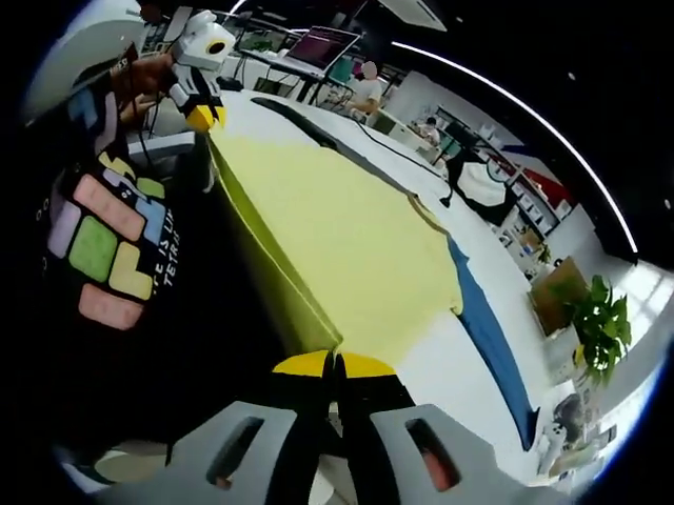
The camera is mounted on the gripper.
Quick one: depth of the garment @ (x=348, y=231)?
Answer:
Looks like 0.245 meters.
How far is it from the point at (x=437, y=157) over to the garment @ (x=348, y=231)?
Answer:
~4.100 meters
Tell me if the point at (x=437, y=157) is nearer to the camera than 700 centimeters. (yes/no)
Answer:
Yes.
